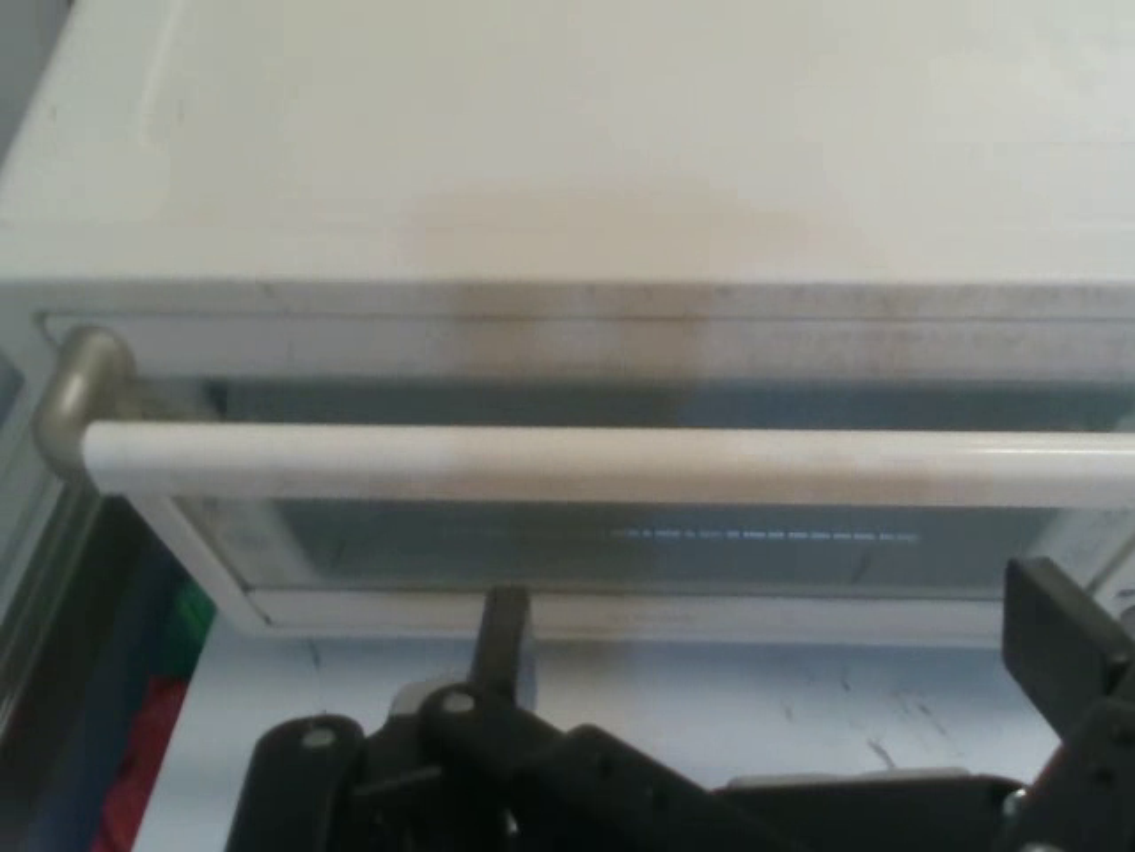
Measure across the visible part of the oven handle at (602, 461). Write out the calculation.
Real size ≈ 29.8 cm
Edge pixels: (41, 404), (1050, 507)
Size in pixels = √((1050 − 41)² + (507 − 404)²) = 1014 px
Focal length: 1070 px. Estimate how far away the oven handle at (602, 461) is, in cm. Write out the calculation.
Distance = focal length × real size ÷ size in pixels = 1070 × 29.8 ÷ 1014 = 31.4 cm
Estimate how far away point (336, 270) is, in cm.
32.1
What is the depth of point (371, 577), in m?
0.542
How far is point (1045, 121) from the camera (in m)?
0.342
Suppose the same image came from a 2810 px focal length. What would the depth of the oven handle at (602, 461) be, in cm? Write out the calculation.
Distance = focal length × real size ÷ size in pixels = 2810 × 29.8 ÷ 1014 = 82.6 cm
